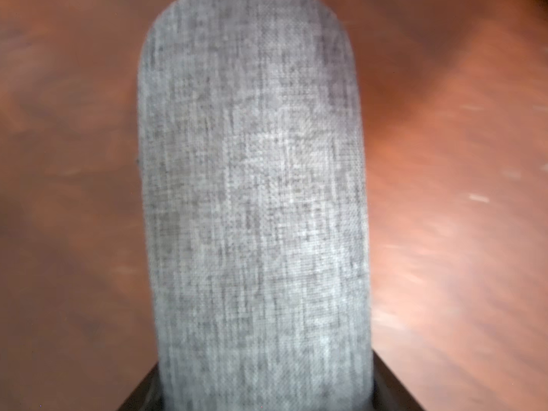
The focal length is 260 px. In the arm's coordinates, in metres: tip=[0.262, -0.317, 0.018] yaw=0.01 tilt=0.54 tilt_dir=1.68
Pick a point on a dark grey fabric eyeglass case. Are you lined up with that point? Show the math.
Dark grey fabric eyeglass case: at (252, 159)
Going straight down, the gripper lands at: (274, 336)
Offset right in the image ~ -0.002 m
Offset up in the image ~ 0.057 m
Image right, in the arm's axes = (cos(yaw), sin(yaw)) = (cos(0.01), sin(0.01)) = (1.000, 0.010)
Image up, in the arm's axes = (-sin(yaw), cos(yaw)) = (-0.010, 1.000)
Move = offset right * image right + offset up * image up = -0.002 * (1.000, 0.010) + 0.057 * (-0.010, 1.000) = (-0.003, 0.057) m
Target = tip + move = (0.262, -0.317) + (-0.003, 0.057) = (0.259, -0.260) m
Length of the move = sqrt((-0.003)**2 + 0.057**2) = 0.057 m
Lined up (within 0.02 m)? 0.057 >= 0.02, so no
